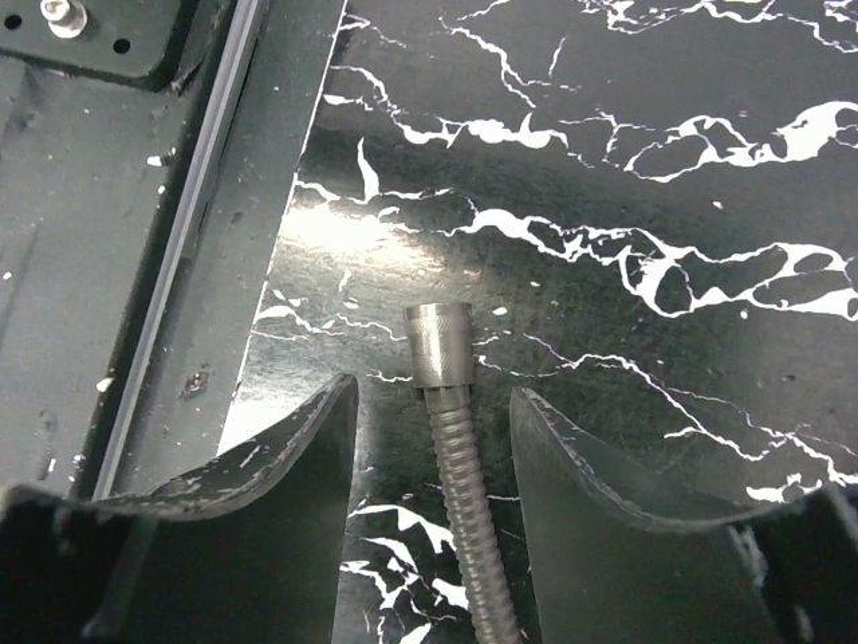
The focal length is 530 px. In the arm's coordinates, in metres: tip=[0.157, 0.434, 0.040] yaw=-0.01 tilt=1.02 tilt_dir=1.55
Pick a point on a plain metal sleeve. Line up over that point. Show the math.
Plain metal sleeve: pixel (439, 342)
Spot straight below the gripper: (428, 397)
Gap right in the image ~ 0.004 m
Gap up in the image ~ 0.017 m
Image right, in the arm's axes = (cos(yaw), sin(yaw)) = (cos(-0.01), sin(-0.01)) = (1.000, -0.010)
Image up, in the arm's axes = (-sin(yaw), cos(yaw)) = (0.010, 1.000)
Move = gap right * image right + gap up * image up = 0.004 * (1.000, -0.010) + 0.017 * (0.010, 1.000) = (0.004, 0.017) m
Goal = tip + move = (0.157, 0.434) + (0.004, 0.017) = (0.161, 0.451) m
Length of the move = sqrt(0.004**2 + 0.017**2) = 0.017 m
Already lined up (within 0.02 m)? 0.017 < 0.02, so yes
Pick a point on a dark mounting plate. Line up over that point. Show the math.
Dark mounting plate: pixel (91, 48)
Spot straight below the gripper: (428, 397)
Gap right in the image ~ -0.117 m
Gap up in the image ~ 0.122 m
Image right, in the arm's axes = (cos(yaw), sin(yaw)) = (cos(-0.01), sin(-0.01)) = (1.000, -0.010)
Image up, in the arm's axes = (-sin(yaw), cos(yaw)) = (0.010, 1.000)
Move = gap right * image right + gap up * image up = -0.117 * (1.000, -0.010) + 0.122 * (0.010, 1.000) = (-0.116, 0.123) m
Goal = tip + move = (0.157, 0.434) + (-0.116, 0.123) = (0.041, 0.557) m
Length of the move = sqrt((-0.116)**2 + 0.123**2) = 0.169 m
Already lined up (within 0.02 m)? 0.169 >= 0.02, so no
